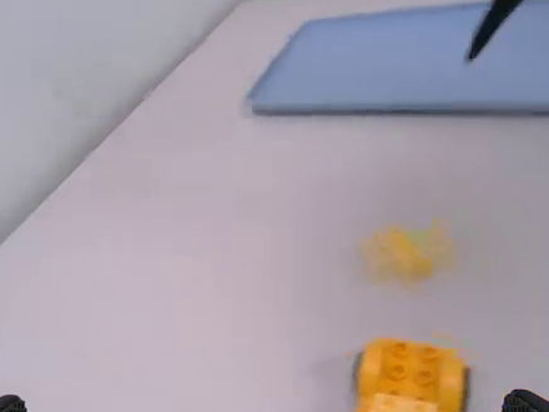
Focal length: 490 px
| the point at (495, 205) z-depth | 39.4cm |
| the point at (105, 325) distance from lens | 37.3cm |
| depth to the blue tray near (427, 58) | 60.8cm |
| depth reading for the point at (60, 256) | 45.2cm |
| foreground pick, the point at (458, 140) vs the point at (41, 63) | The point at (458, 140) |
| closest between the point at (33, 343) and the point at (321, 381) | The point at (321, 381) |
